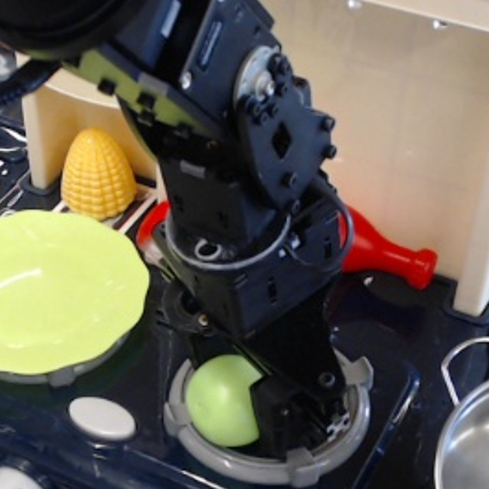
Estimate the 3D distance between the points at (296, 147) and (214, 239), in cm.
4.1
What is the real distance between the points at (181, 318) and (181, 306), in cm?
0.5
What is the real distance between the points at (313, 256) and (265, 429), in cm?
6.8
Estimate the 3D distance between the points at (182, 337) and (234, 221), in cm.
10.1
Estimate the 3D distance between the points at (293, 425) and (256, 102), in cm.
13.9
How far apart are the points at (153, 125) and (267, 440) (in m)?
0.132
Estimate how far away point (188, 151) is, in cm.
32.2
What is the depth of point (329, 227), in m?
0.363
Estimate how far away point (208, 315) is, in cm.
38.7
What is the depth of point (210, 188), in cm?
32.3
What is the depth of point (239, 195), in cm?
32.0
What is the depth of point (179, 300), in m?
0.411
